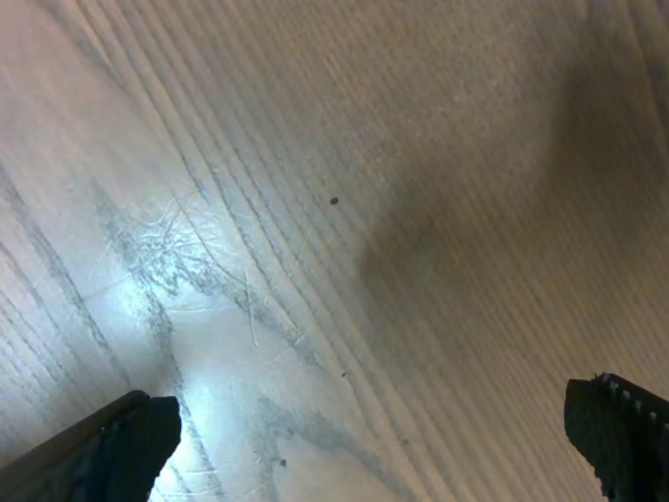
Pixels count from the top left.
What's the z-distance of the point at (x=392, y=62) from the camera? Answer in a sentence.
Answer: The camera is 19.3 cm from the point at (x=392, y=62).
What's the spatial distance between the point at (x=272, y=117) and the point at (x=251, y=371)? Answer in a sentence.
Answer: It comes to 11.3 cm.
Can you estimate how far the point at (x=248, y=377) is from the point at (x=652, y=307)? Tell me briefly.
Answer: 18.9 cm
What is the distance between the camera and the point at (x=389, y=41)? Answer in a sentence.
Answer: I'd say 19.2 cm.
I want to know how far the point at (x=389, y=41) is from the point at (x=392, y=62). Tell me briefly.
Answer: About 0.9 cm.
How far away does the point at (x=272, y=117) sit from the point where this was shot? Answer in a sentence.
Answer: It's roughly 19.8 cm from the lens.
